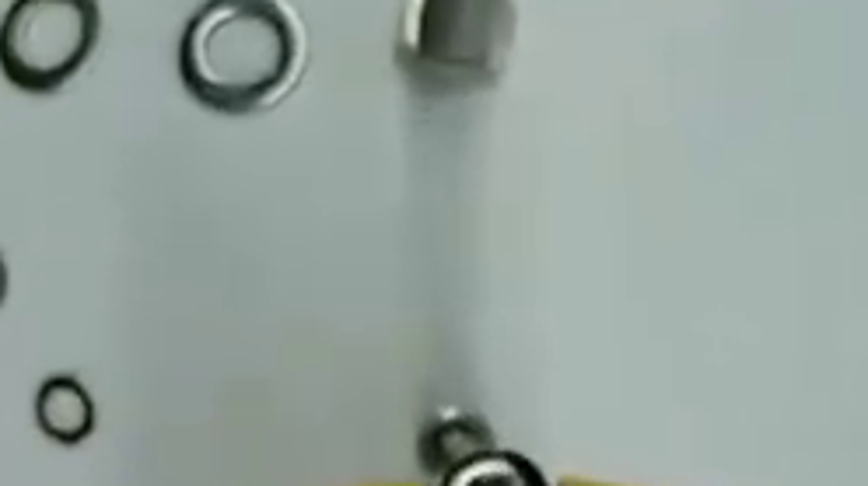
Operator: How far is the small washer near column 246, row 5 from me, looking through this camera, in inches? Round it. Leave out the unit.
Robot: 8
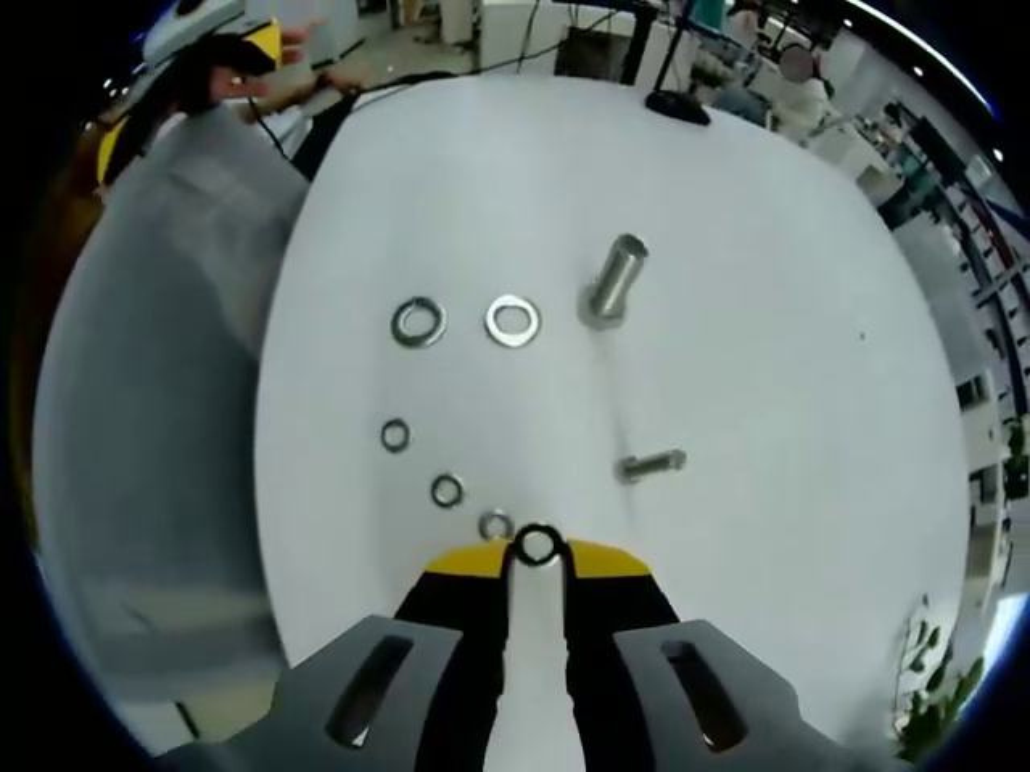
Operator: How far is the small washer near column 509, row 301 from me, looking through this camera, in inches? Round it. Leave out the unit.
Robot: 9
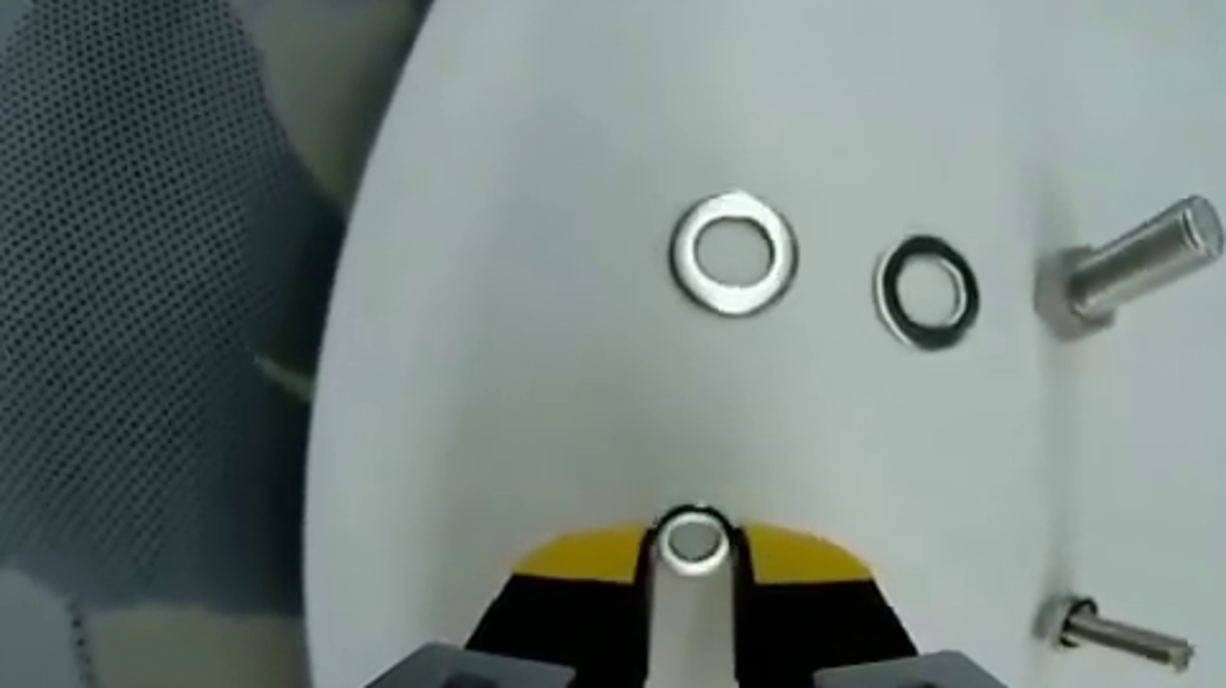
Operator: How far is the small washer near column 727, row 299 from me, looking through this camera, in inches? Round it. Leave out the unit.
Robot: 6
